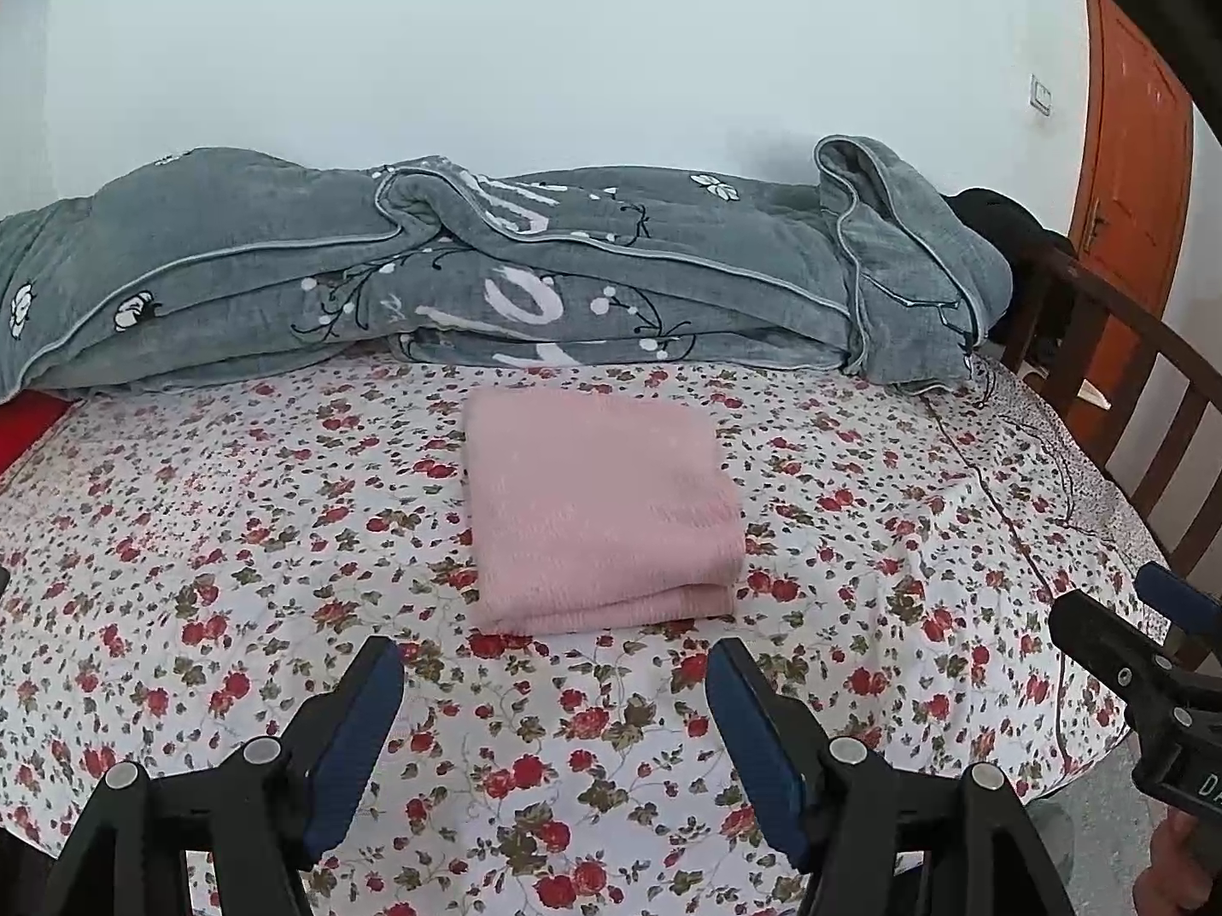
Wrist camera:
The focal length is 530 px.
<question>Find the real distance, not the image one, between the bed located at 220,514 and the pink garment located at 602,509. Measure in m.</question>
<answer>0.339 m or so.</answer>
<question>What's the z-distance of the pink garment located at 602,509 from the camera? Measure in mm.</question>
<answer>It's roughly 352 mm from the lens.</answer>
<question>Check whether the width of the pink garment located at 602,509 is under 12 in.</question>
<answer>Yes.</answer>
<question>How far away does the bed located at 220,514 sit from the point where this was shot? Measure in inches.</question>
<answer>It's roughly 16.1 in from the lens.</answer>
